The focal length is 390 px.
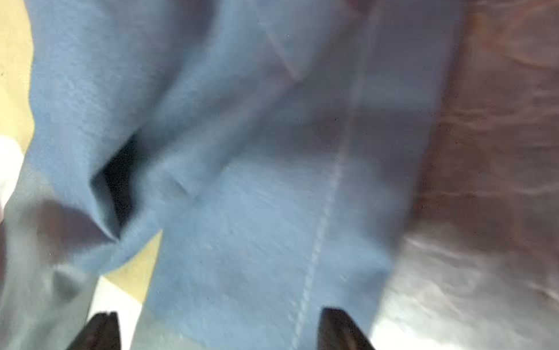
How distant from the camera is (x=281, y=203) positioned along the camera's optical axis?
134mm

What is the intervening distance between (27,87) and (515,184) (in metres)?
0.153

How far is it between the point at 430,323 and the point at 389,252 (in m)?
0.021

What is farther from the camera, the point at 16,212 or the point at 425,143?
the point at 16,212

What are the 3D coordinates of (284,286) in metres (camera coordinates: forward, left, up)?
(0.145, 0.000, -0.036)

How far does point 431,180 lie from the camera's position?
0.396 feet

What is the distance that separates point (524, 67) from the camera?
10.7 cm

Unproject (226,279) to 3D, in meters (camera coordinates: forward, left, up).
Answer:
(0.151, 0.021, -0.036)

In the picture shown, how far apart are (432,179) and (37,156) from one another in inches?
5.33

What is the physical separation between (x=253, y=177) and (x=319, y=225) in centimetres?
2.6

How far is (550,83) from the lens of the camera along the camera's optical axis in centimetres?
10.6

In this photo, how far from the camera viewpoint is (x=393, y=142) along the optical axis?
4.79 inches

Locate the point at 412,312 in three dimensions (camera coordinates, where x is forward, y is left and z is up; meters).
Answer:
(0.132, -0.038, -0.037)

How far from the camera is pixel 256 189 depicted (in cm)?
13.4

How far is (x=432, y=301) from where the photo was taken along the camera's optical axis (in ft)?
0.423

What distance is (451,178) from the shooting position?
0.390 feet

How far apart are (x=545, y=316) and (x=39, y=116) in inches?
6.20

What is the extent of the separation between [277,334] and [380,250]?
5.1cm

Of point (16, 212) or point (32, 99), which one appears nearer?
point (32, 99)

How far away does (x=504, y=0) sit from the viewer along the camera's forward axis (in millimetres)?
104
